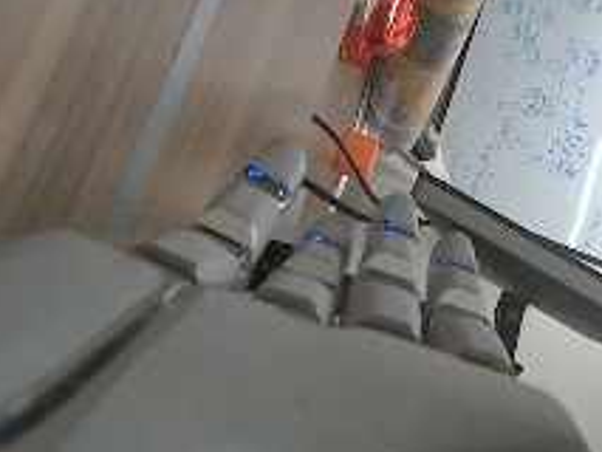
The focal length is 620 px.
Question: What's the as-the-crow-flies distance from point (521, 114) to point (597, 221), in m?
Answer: Just about 0.416 meters.

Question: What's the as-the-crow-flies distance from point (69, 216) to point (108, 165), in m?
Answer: Just about 0.021 meters.

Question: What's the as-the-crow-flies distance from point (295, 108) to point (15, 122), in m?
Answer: Just about 0.285 meters.

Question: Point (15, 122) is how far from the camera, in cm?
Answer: The camera is 18.7 centimeters from point (15, 122).

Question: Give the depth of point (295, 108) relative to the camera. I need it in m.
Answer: 0.460 meters, roughly.

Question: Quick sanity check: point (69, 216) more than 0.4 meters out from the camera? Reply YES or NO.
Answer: NO

